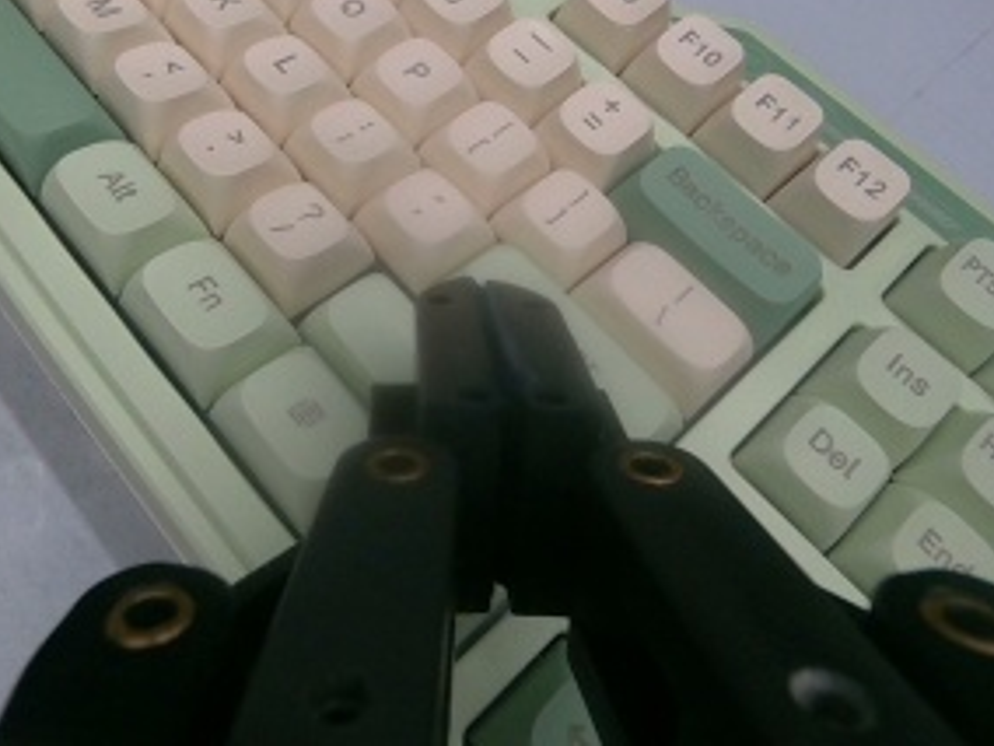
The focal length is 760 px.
the Backspace key camera distance (mm) ... 127
pixel of the Fn key ... (204, 299)
